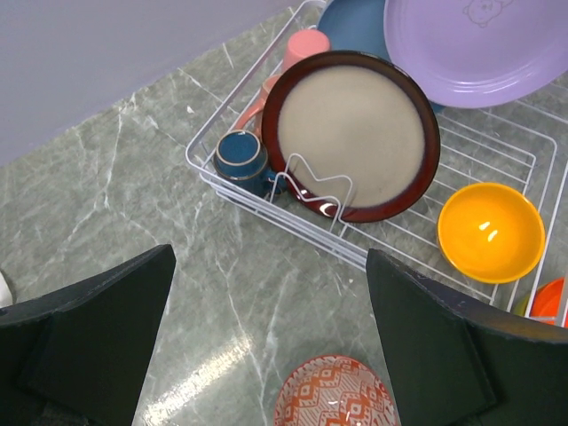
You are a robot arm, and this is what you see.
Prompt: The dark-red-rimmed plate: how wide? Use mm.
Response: approximately 178 mm

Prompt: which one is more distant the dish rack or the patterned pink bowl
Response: the dish rack

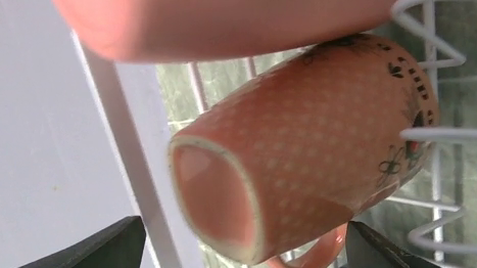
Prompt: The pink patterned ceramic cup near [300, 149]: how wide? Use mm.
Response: approximately 55 mm

